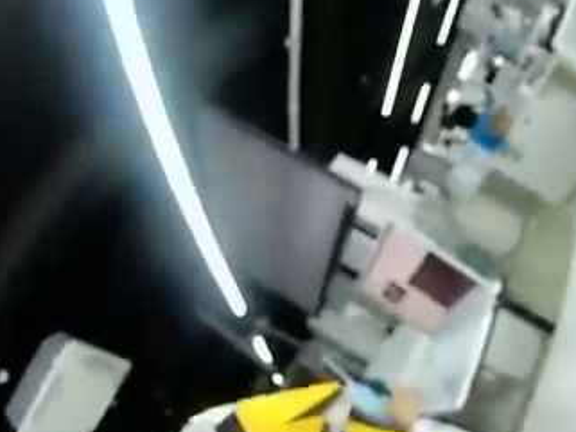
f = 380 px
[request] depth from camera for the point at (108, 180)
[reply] Around 2277 mm
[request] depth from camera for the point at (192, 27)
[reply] Around 2306 mm
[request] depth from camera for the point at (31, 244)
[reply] Around 1922 mm
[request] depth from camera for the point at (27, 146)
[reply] Around 1679 mm
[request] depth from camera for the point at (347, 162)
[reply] Around 5092 mm
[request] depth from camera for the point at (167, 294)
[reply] Around 3311 mm
